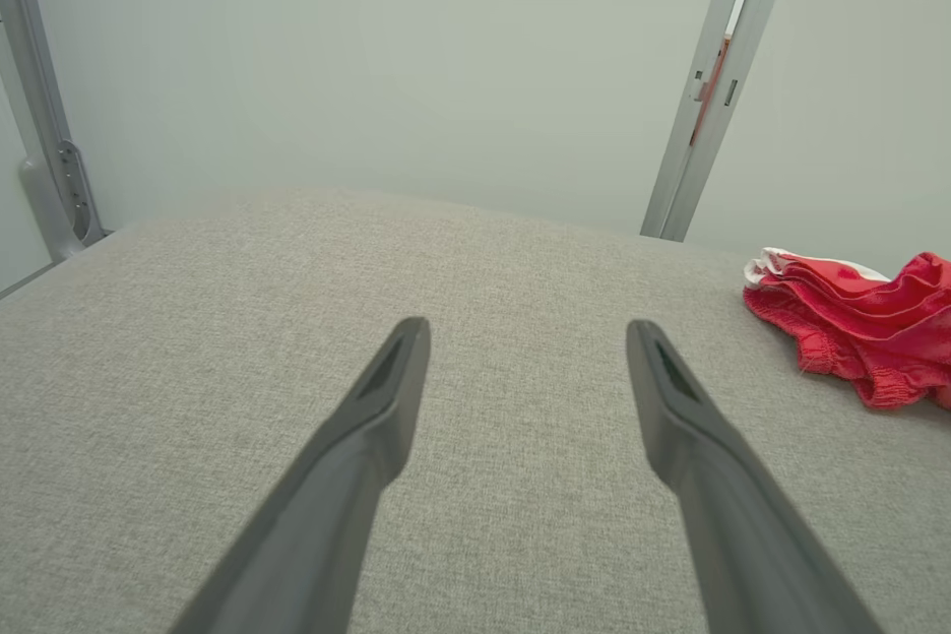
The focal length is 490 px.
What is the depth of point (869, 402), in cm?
29.7
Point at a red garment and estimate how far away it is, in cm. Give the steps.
Pixel: (912, 335)
Edges: (899, 406), (933, 254)
Span in pixels = sqrt((933 - 899)**2 + (406 - 254)**2) = 156 px
Real span ~ 9.3 cm
Distance = focal length * real span / span in pixels = 490 * 9.3 / 156 = 29.2 cm
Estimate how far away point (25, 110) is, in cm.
69.8
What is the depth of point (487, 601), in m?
0.19
